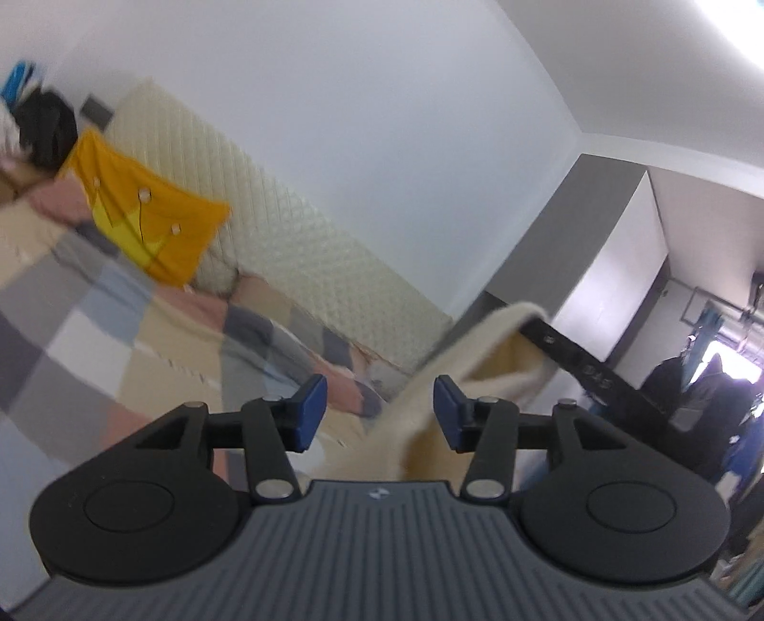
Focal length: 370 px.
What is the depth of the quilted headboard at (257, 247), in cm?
145.6
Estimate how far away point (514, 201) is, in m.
1.858
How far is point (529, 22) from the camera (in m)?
1.322
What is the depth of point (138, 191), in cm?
99.3
